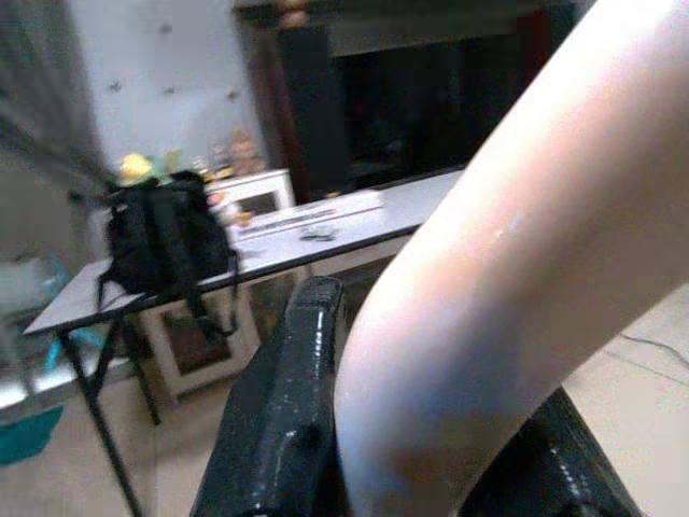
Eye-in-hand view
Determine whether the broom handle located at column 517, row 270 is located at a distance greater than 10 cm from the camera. no
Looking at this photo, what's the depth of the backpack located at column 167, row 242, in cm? 89.7 cm
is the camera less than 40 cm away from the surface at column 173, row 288 no
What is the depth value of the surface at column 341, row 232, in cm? 121.8 cm
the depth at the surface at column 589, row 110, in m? 0.053 m
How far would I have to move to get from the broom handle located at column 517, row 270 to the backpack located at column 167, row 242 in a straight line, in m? 0.927 m
